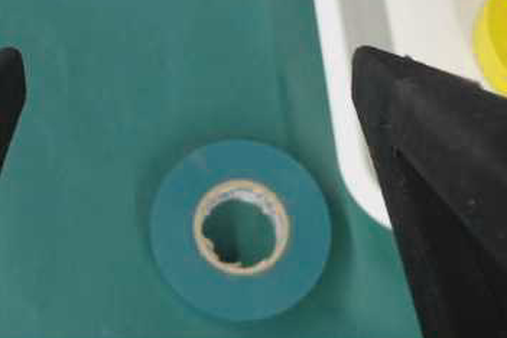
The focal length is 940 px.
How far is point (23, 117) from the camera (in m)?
0.394
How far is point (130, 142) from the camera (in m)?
0.393
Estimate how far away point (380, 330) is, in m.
0.364
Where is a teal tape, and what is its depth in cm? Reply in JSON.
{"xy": [237, 296], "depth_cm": 35.2}
